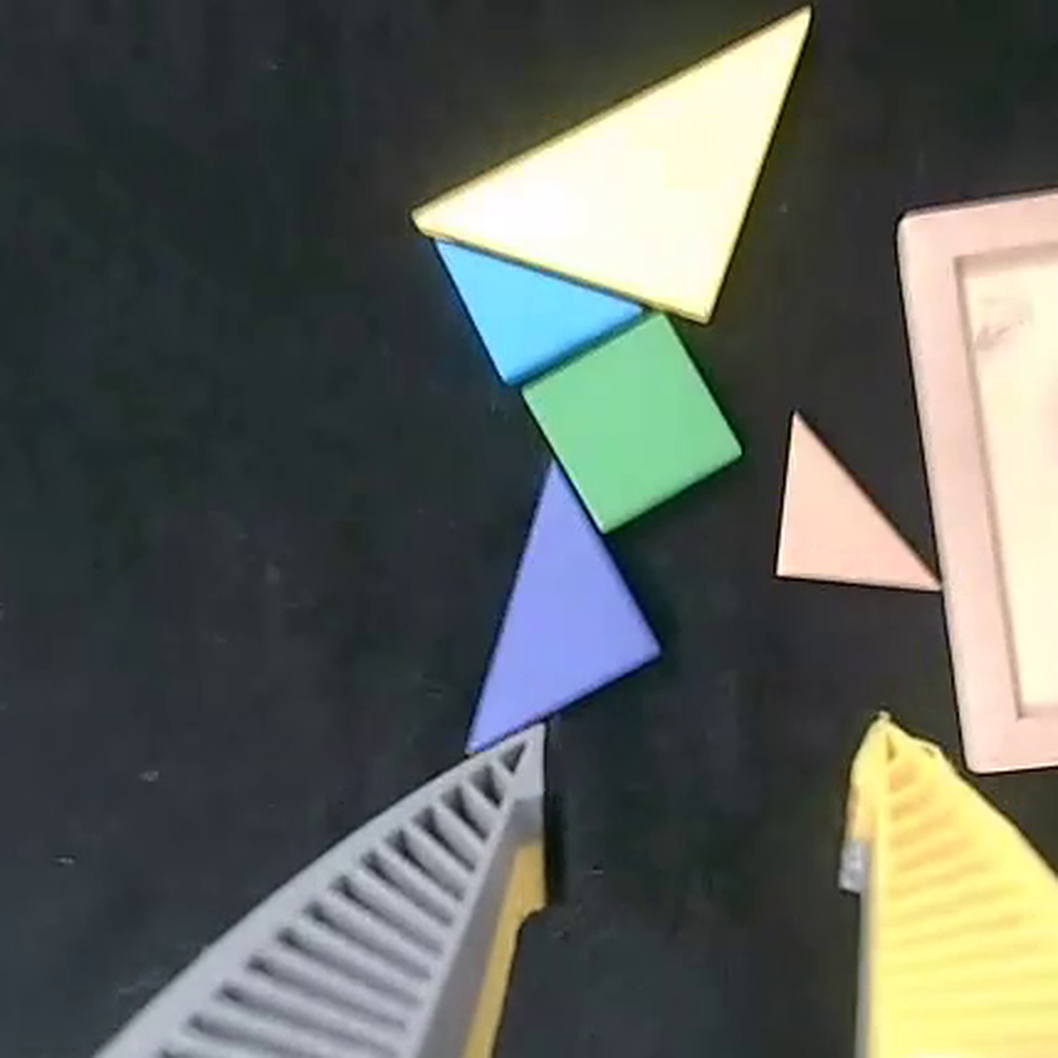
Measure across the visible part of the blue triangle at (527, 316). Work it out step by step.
True size ≈ 2.5 cm
Edges: (506, 382), (542, 272)
Size in the image = √((542 - 506)² + (382 - 272)²) = 116 px
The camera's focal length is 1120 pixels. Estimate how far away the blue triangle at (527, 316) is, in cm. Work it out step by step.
Distance = focal length × true size / size in the image = 1120 × 2.5 / 116 = 24.1 cm
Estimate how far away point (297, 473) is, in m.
0.259
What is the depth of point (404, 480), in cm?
25.7
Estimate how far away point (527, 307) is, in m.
0.246
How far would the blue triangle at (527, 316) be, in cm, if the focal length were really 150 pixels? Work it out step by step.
Distance = focal length × true size / size in the image = 150 × 2.5 / 116 = 3.2 cm
